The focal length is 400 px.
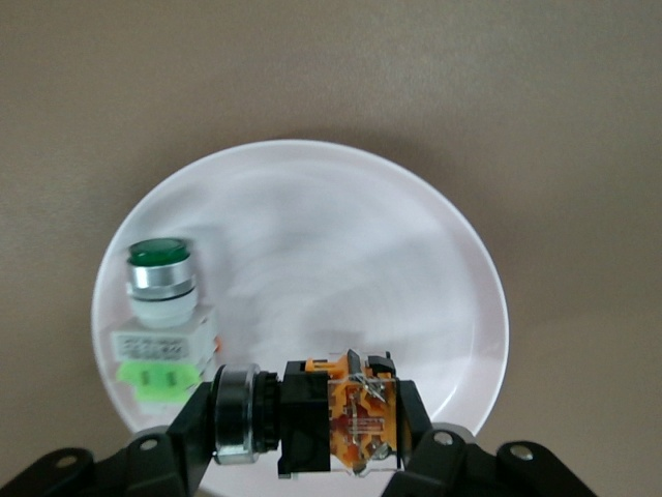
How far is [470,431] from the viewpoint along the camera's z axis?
187 millimetres

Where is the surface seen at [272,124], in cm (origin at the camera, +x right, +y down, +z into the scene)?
(-2.6, -5.3, 17.0)

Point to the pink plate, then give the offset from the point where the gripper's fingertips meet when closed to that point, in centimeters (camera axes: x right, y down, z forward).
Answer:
(310,238), offset (0.1, -6.5, 1.8)

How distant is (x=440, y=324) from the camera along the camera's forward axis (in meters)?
0.189

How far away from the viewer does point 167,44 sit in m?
0.162

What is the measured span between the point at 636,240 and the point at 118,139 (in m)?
0.235

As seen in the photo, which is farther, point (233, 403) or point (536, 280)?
point (536, 280)

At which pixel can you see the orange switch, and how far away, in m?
(321,413), 0.139 m

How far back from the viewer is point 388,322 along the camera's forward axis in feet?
0.625

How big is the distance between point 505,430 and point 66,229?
0.241m

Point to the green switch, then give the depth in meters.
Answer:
[161, 310], 0.167 meters

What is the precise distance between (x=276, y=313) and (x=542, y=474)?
12.7 cm

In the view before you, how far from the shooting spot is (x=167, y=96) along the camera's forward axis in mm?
168

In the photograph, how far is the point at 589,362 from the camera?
0.197 metres

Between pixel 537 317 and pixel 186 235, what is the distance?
0.555 feet

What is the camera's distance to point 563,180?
17.2cm

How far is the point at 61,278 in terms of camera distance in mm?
194

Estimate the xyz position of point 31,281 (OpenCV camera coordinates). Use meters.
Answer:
(-0.148, 0.015, 0.195)

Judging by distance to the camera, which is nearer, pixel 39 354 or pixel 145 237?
pixel 145 237

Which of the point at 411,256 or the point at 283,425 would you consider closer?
the point at 283,425
